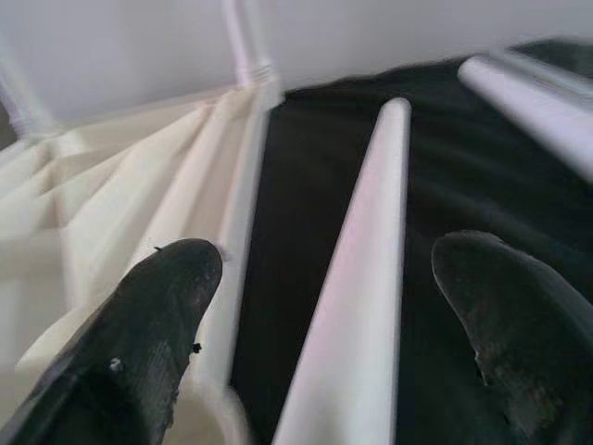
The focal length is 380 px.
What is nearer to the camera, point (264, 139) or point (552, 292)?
point (552, 292)

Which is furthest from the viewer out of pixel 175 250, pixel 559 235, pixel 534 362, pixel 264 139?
pixel 264 139

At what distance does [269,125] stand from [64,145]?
1.052 ft

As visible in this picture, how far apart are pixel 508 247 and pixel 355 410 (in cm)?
8.5

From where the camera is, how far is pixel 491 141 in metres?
0.332

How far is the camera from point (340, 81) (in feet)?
1.697

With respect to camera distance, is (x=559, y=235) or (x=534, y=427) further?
(x=559, y=235)

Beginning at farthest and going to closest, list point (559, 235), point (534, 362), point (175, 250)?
point (559, 235) → point (175, 250) → point (534, 362)

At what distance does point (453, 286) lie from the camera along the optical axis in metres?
0.091

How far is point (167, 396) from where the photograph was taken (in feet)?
0.222

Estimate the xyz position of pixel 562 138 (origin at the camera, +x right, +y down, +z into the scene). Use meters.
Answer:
(0.206, -0.059, 0.285)

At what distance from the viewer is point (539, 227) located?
0.232 m

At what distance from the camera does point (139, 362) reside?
2.38 inches

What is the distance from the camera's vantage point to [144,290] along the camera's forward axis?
0.235 feet

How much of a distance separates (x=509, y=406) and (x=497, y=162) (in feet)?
0.914

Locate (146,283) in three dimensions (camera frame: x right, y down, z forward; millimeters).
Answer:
(-29, 13, 74)

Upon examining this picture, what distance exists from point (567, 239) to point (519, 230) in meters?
0.025

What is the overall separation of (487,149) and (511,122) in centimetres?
4.9

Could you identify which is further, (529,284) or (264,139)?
(264,139)

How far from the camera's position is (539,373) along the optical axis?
62mm

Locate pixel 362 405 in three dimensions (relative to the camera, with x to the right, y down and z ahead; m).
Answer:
(0.025, 0.069, 0.137)

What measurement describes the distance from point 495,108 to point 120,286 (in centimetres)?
40.1

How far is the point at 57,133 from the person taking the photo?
0.552m
